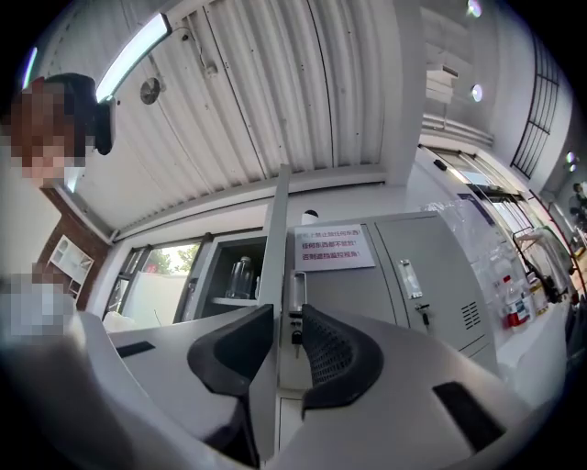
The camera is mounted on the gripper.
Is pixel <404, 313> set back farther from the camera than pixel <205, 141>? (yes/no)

No.

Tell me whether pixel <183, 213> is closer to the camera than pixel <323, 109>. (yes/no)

No.

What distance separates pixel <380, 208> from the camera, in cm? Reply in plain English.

Pixel <380, 208> is at a depth of 104.6 centimeters.

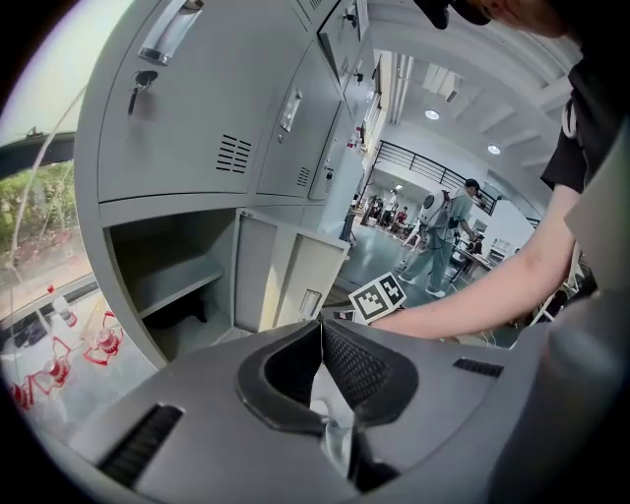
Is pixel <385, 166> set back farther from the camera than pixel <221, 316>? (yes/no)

Yes.

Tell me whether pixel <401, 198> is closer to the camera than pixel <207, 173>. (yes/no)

No.

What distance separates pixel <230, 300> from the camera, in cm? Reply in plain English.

Pixel <230, 300> is at a depth of 42.9 centimeters.

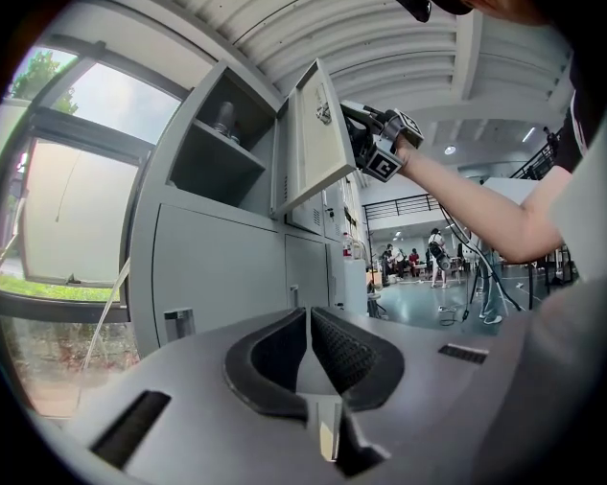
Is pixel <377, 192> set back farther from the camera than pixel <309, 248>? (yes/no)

Yes.

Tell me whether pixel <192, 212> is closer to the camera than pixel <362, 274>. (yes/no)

Yes.

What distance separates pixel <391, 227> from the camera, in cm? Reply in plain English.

Pixel <391, 227> is at a depth of 510.6 centimeters.

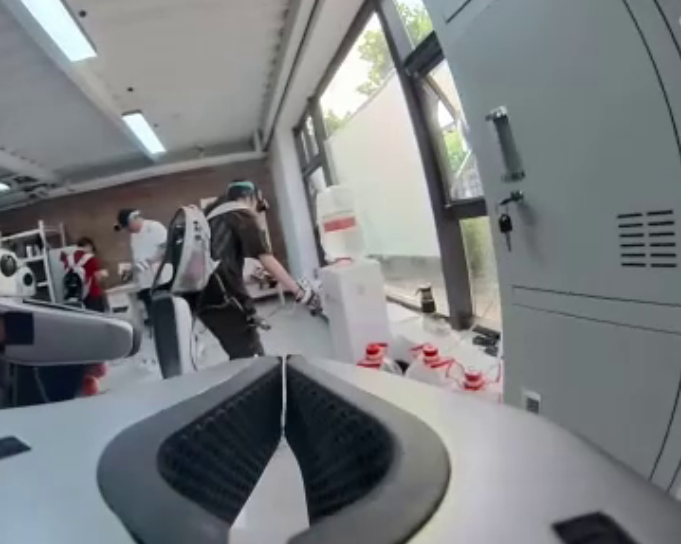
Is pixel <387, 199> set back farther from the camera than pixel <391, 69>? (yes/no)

Yes.

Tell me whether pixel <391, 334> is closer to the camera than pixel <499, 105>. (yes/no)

No.

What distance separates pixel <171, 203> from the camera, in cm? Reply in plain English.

Pixel <171, 203> is at a depth of 385.0 centimeters.

